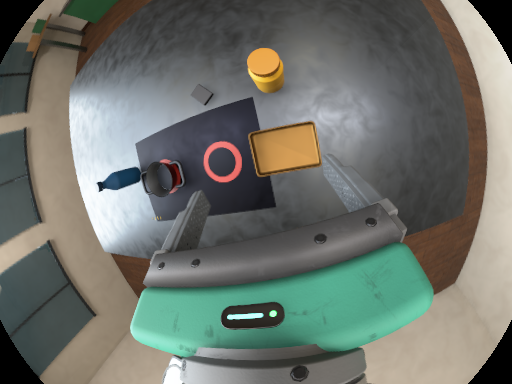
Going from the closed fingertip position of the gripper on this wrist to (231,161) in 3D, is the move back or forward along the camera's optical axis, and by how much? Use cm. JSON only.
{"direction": "forward", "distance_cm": 28.7}

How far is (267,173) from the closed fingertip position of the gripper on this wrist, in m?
0.28

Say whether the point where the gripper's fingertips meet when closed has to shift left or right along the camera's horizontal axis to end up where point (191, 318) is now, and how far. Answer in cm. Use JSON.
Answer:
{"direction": "left", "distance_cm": 2.7}

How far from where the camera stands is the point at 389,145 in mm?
352

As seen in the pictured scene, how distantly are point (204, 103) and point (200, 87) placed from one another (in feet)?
0.17

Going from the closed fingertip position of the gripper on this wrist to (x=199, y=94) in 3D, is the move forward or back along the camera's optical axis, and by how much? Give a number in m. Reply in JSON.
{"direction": "forward", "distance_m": 0.243}

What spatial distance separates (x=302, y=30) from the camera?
0.30 metres

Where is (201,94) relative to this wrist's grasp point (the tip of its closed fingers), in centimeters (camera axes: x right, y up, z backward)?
(-15.1, 25.2, -24.2)

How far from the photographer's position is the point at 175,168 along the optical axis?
480mm

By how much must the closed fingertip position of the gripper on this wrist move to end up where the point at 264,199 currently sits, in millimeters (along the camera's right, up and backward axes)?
(17, -29, -307)

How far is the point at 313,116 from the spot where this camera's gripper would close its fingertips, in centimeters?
31.3

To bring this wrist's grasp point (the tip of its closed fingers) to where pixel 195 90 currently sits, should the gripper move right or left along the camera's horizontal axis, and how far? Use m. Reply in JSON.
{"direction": "left", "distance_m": 0.170}

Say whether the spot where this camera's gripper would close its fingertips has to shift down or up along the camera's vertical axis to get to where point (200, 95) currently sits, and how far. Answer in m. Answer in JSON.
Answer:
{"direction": "up", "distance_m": 0.249}

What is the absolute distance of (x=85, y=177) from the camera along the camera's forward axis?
615mm

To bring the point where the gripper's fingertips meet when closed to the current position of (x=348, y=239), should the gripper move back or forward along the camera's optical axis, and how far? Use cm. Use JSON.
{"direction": "back", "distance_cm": 10.1}

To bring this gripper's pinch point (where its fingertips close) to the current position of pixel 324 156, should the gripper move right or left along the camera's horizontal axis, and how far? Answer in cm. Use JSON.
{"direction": "right", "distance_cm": 5.2}

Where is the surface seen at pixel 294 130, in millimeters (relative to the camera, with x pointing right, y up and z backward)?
(93, 149, -392)

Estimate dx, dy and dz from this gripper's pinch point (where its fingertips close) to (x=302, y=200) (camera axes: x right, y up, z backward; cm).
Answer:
(11.6, -3.1, -28.8)

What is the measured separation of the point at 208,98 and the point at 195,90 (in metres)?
0.05

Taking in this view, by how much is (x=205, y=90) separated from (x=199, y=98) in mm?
27
